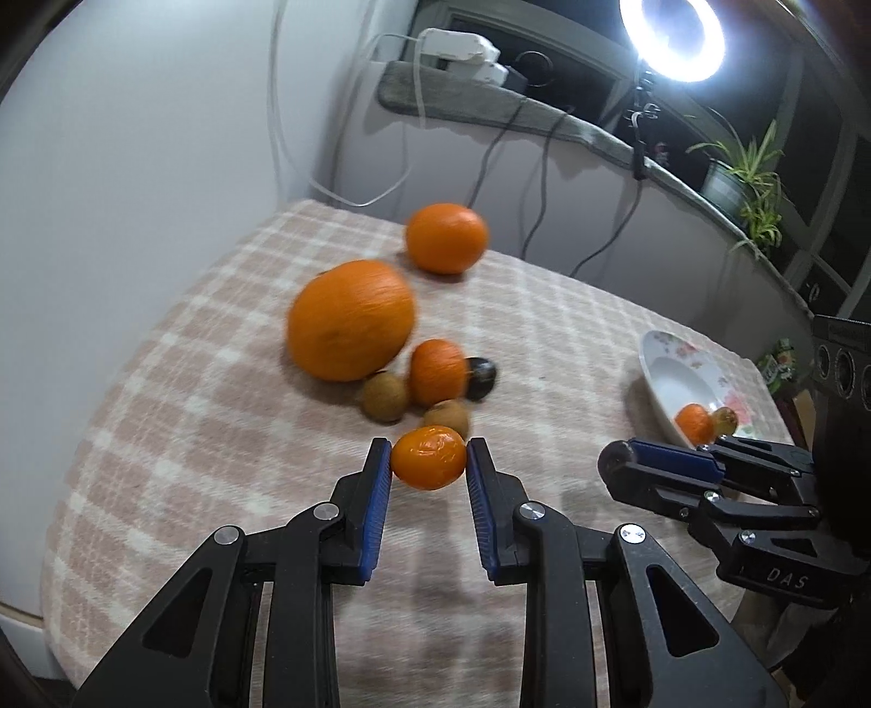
**Question:** In a coordinate system for this image where y increases upward, would the big orange located at (352, 318) get a lower y value than the smaller mandarin located at (428, 458)?
**Answer:** No

**Question:** Trimming the image upward from its lower edge, which of the smaller mandarin located at (428, 458) or the big orange located at (352, 318) is the last to be trimmed off?
**Answer:** The big orange

